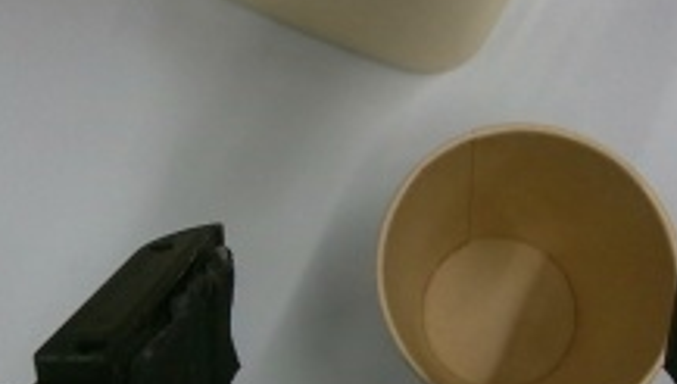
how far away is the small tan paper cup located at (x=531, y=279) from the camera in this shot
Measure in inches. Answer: 9.2 inches
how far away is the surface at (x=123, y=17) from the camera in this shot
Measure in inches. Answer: 11.5 inches
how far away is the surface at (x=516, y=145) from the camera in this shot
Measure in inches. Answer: 6.9 inches
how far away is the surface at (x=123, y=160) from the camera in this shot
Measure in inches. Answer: 10.7 inches
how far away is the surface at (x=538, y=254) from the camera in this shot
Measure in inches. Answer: 9.3 inches
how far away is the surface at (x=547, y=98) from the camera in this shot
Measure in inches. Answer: 10.1 inches
